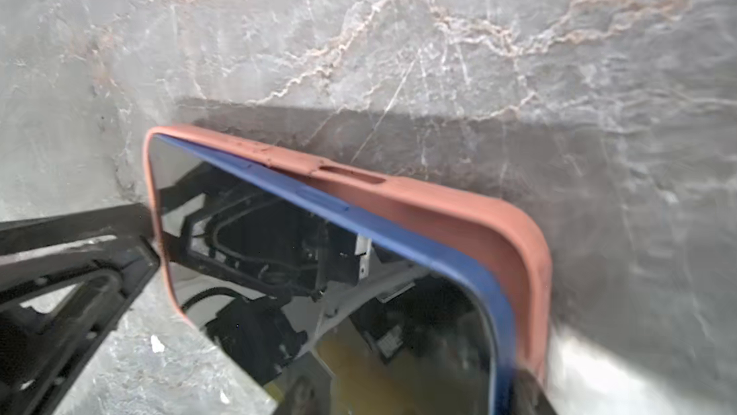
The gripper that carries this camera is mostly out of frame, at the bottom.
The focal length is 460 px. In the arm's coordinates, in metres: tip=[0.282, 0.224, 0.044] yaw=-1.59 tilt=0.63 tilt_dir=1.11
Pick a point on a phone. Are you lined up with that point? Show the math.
Phone: pixel (322, 294)
Going straight down, the gripper lands at: (424, 377)
Gap right in the picture ≈ -0.031 m
Gap up in the picture ≈ 0.008 m
Picture right, in the arm's axes = (cos(yaw), sin(yaw)) = (cos(-1.59), sin(-1.59)) = (-0.019, -1.000)
Picture up, in the arm's axes = (-sin(yaw), cos(yaw)) = (1.000, -0.019)
Move = gap right × picture right + gap up × picture up = -0.031 × (-0.019, -1.000) + 0.008 × (1.000, -0.019) = (0.009, 0.031) m
Target = tip + move = (0.282, 0.224) + (0.009, 0.031) = (0.291, 0.255) m
Length of the move = √(0.009² + 0.031²) = 0.032 m
Lined up (within 0.02 m)? 0.032 ≥ 0.02, so no
